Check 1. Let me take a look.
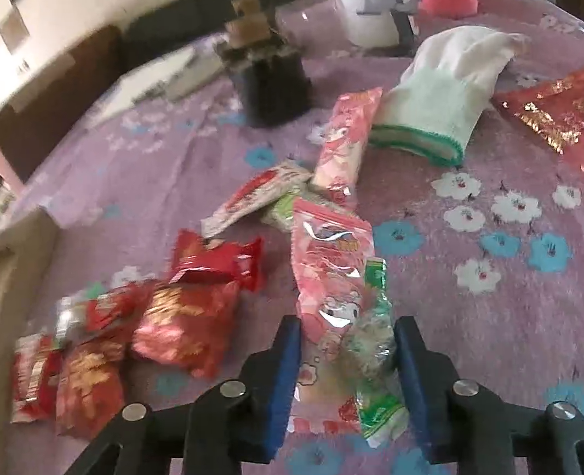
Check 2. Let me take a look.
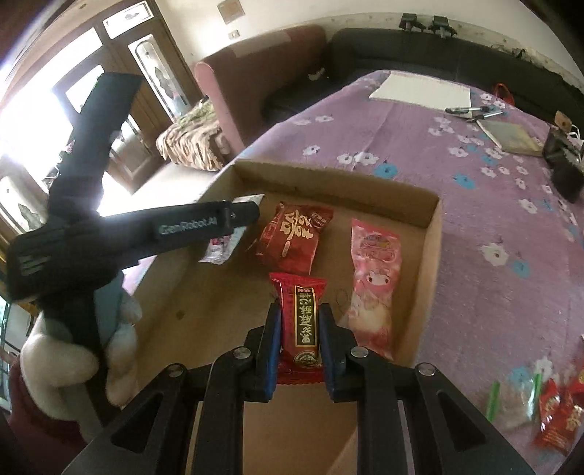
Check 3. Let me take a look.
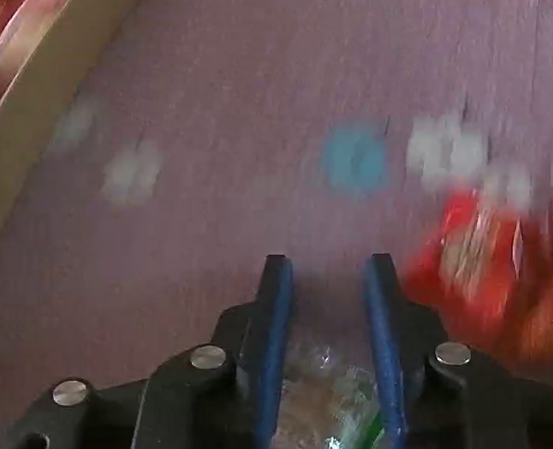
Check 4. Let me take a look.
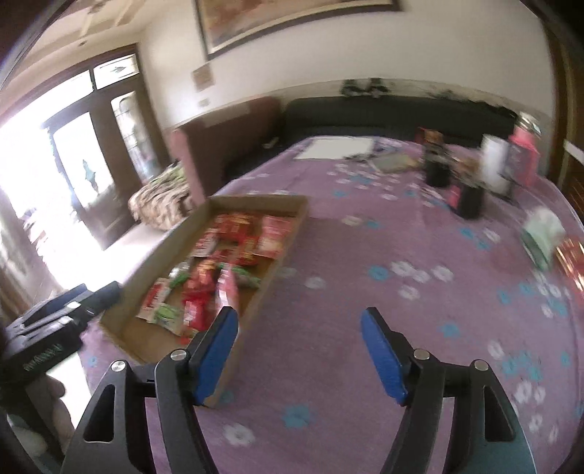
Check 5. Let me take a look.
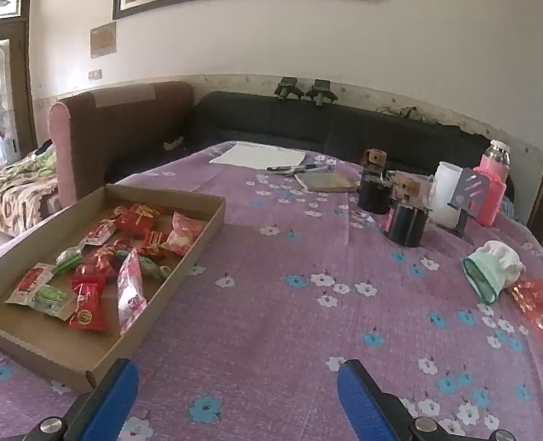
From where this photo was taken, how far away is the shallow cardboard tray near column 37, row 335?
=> About 20.2 cm.
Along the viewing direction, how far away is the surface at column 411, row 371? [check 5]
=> Roughly 22.6 cm from the viewpoint.
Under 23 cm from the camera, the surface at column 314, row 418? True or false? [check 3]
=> True.
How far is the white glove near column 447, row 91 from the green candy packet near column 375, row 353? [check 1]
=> It comes to 16.3 cm.
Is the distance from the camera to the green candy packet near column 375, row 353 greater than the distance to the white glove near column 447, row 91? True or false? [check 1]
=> False.
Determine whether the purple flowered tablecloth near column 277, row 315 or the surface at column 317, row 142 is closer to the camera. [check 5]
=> It looks like the purple flowered tablecloth near column 277, row 315 is nearer.
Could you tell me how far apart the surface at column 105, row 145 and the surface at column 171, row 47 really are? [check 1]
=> Somewhere around 122.9 cm.
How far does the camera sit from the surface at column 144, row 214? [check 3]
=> It's about 14.6 cm away.
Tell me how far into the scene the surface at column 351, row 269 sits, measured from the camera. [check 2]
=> Approximately 16.0 cm.
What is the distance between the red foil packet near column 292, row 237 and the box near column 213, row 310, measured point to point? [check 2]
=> roughly 8.8 cm
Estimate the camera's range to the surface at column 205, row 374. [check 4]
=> 6.9 cm from the camera.
